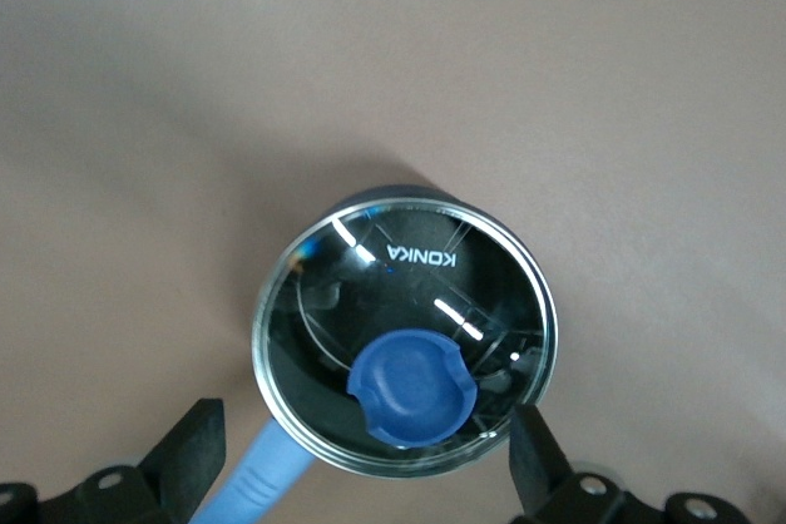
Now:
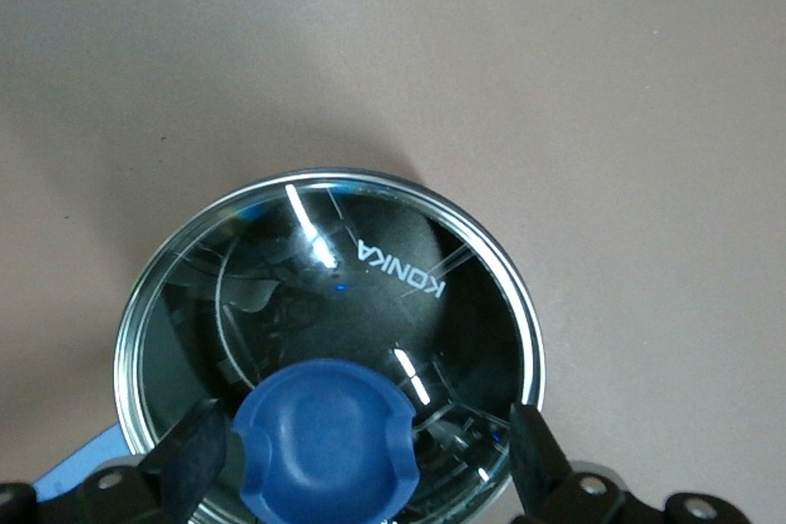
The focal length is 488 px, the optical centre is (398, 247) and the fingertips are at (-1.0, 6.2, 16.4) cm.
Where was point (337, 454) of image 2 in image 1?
[420, 388]
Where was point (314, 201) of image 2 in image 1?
[349, 227]
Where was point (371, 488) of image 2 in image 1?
[449, 402]
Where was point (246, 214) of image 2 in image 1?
[306, 255]
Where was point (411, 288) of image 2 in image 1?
[434, 266]
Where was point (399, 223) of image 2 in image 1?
[410, 223]
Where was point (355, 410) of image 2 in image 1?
[422, 358]
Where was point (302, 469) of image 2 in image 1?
[401, 404]
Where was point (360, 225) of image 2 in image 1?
[385, 234]
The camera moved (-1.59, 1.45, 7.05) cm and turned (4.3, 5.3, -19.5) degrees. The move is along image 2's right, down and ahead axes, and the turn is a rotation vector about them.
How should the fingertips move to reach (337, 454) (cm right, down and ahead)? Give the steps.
Same point in image 1: (420, 388)
Lens distortion: small
Without the rotation = (420, 388) rotated by (-4.3, -5.3, 19.5) degrees = (320, 420)
Parallax in y = 420 - 454 = -34 px
Pixels from centre = 420 - 247 = 173 px
Depth = (focal length * move down - pixels from centre * move ahead) / parallax = (488 * 1.45 - 173 * 7.05) / (-34) = (707.6 - 1219.65) / (-34) = -512.05 / (-34) = 15.1 cm
Right of the camera = (x - centre x) * depth / focal length = (337 - 398) * 15.1 / 488 = -1.9 cm
Down from the camera = (y - centre y) * depth / focal length = (454 - 247) * 15.1 / 488 = 6.4 cm
Offset = (right, down, depth) - fingertips = (-1.9, 6.4, 15.1) - (-1.0, 6.2, 16.4) = (-0.9, 0.2, -1.3) cm
Would the fingertips close on that exact spot? yes
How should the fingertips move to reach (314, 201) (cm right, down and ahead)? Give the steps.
Same point in image 1: (349, 227)
Lens distortion: small
Without the rotation = (349, 227) rotated by (-4.3, -5.3, 19.5) degrees = (307, 240)
Parallax in y = 240 - 201 = 39 px
Pixels from centre = 240 - 247 = -7 px
Depth = (focal length * move down - pixels from centre * move ahead) / parallax = (488 * 1.45 - (-7) * 7.05) / 39 = (707.6 - (-49.35)) / 39 = 756.95 / 39 = 19.4 cm
Right of the camera = (x - centre x) * depth / focal length = (314 - 398) * 19.4 / 488 = -3.3 cm
Down from the camera = (y - centre y) * depth / focal length = (201 - 247) * 19.4 / 488 = -1.8 cm
Offset = (right, down, depth) - fingertips = (-3.3, -1.8, 19.4) - (-1.0, 6.2, 16.4) = (-2.3, -8.0, 3.0) cm
Would the fingertips close on that exact spot? no
